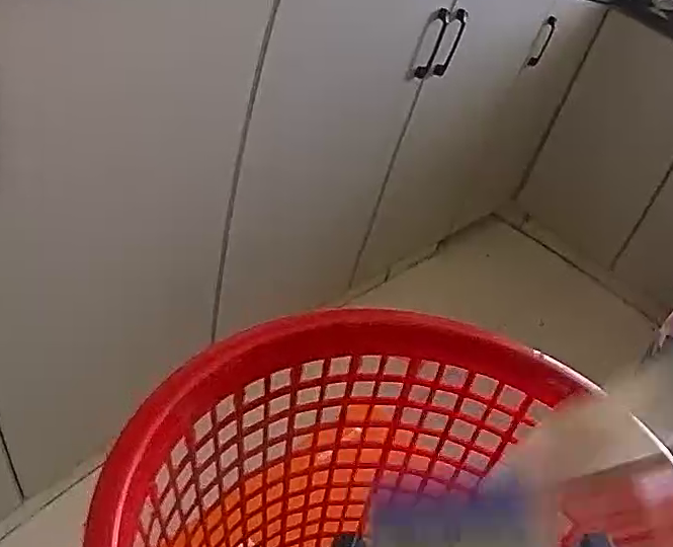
In this image, the depth of the red basket at (233, 485) is roughly 0.8 feet.
Measured in 3D, the distance from the red basket at (233, 485) to the spot at (495, 99) is 4.0 feet.
The depth offset of the spot at (646, 244) relative to the spot at (495, 99) is 0.9 feet.
